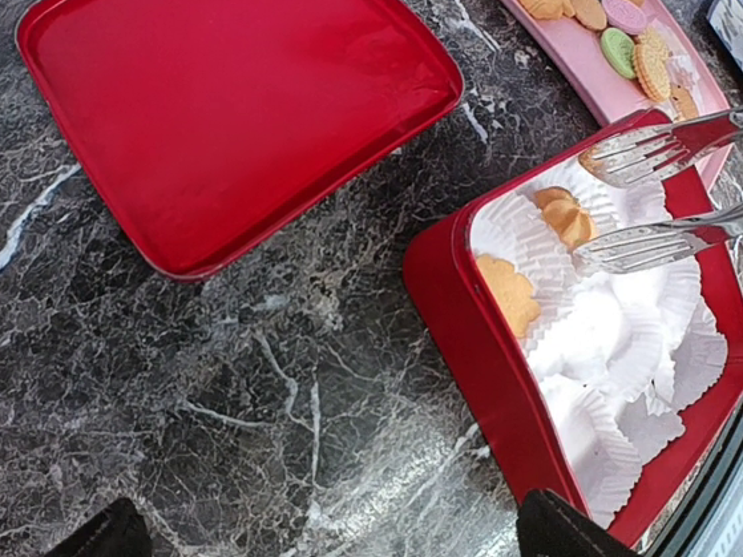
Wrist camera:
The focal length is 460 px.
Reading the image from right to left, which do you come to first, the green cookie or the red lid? the green cookie
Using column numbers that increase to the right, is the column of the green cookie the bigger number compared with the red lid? yes
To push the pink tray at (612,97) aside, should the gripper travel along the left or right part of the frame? right
